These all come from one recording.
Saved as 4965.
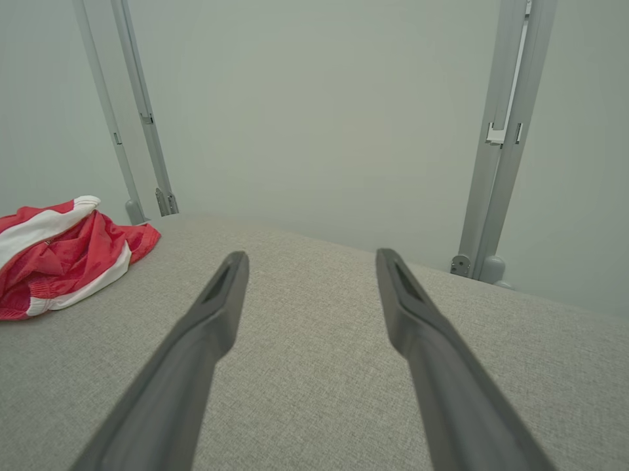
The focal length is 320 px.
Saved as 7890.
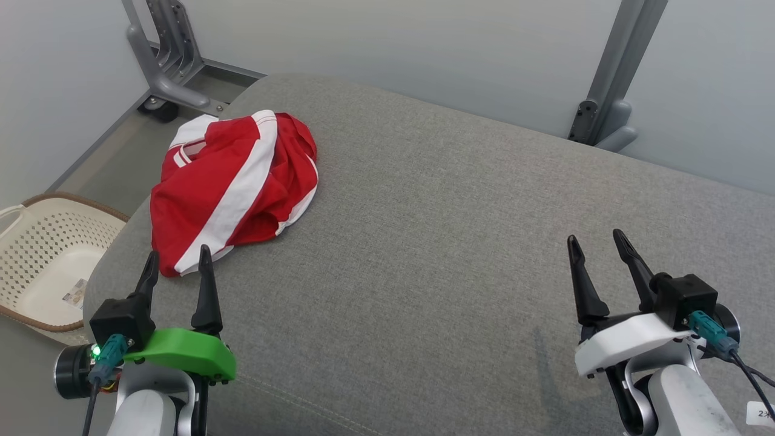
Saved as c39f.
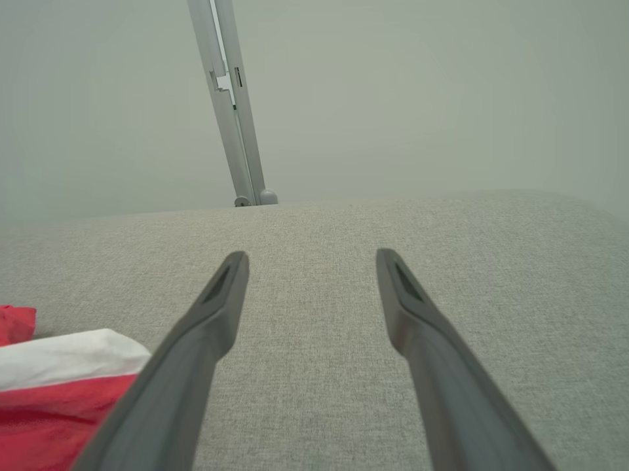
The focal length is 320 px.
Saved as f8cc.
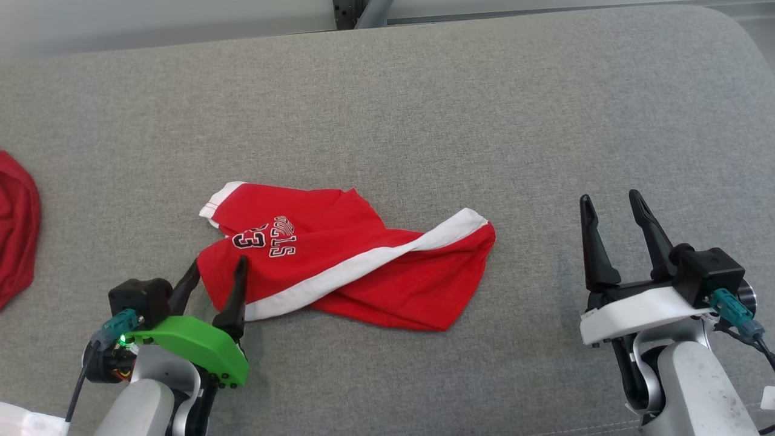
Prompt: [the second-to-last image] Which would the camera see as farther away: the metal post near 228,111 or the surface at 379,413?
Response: the metal post near 228,111

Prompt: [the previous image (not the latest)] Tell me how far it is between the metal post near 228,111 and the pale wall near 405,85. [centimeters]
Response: 34.8 centimeters

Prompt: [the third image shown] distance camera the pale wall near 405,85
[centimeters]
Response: 61.4 centimeters

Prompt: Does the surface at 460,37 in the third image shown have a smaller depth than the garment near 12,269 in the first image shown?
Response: no

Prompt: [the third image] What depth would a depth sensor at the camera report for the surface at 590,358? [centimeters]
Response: 20.1 centimeters

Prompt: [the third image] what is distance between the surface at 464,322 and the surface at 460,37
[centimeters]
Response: 55.3 centimeters

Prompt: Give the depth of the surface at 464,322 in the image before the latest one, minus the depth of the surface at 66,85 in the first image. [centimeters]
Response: -58.0 centimeters

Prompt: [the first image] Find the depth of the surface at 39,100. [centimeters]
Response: 76.5 centimeters

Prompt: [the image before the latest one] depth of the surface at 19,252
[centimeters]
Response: 36.0 centimeters

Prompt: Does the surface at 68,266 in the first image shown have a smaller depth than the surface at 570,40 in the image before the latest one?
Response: yes

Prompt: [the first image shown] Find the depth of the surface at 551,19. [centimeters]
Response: 47.5 centimeters

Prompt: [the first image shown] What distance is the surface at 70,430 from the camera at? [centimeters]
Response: 23.1 centimeters

